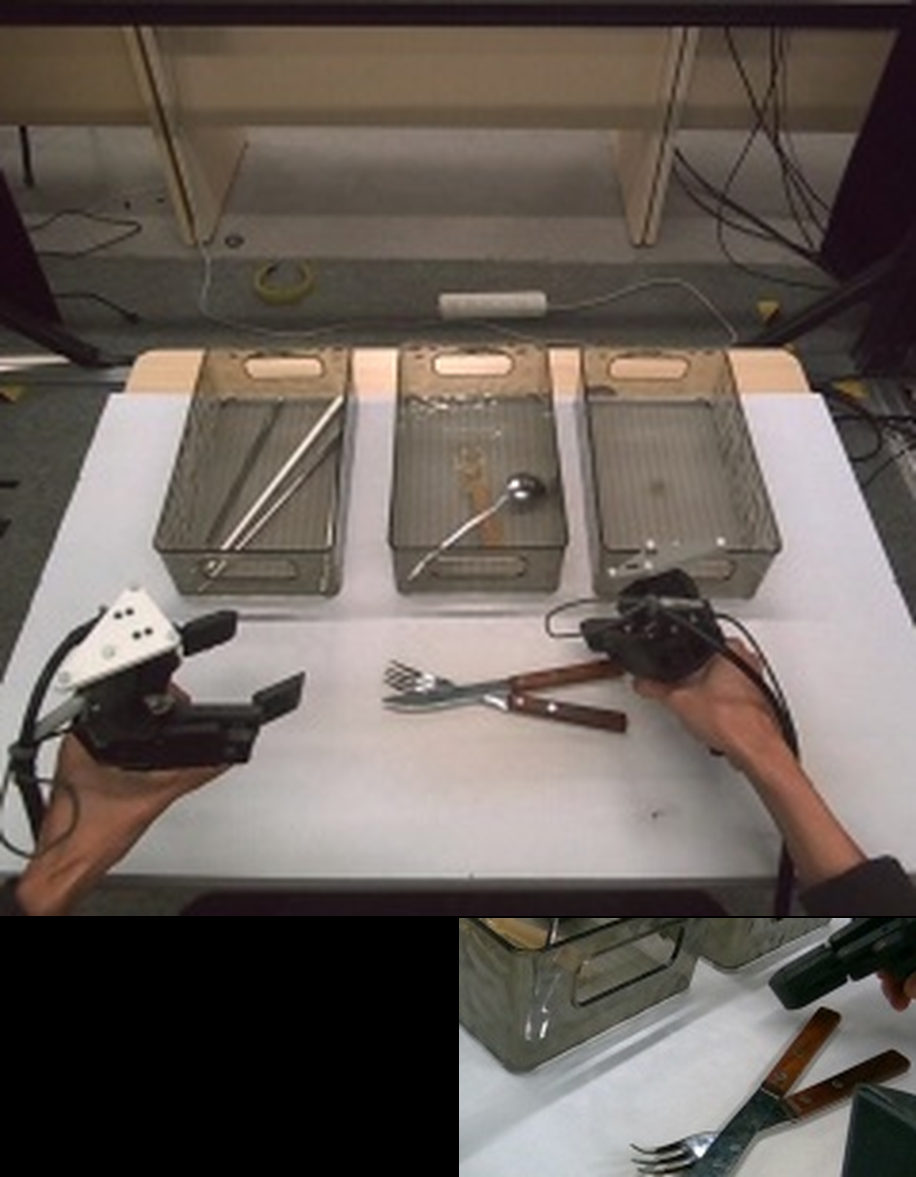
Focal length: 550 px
What distance separates the knife @ column 749, row 1117 from the camera, in inches?
Roughly 11.5 in
How far is the spot at column 656, row 1046 from where the picture was taken, in inches?
Roughly 12.9 in
Measure how far the fork @ column 673, row 1152 and the spot at column 812, row 1078 are from each other. [inches]
Roughly 4.3 in
